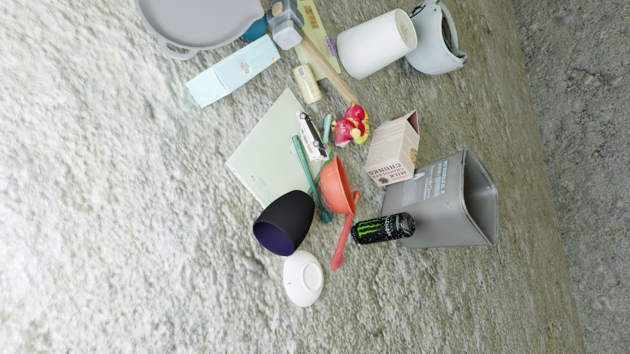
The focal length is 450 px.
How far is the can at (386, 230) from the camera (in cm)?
96.1
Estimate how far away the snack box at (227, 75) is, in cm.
78.0
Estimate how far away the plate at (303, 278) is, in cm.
83.2
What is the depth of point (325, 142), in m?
0.948
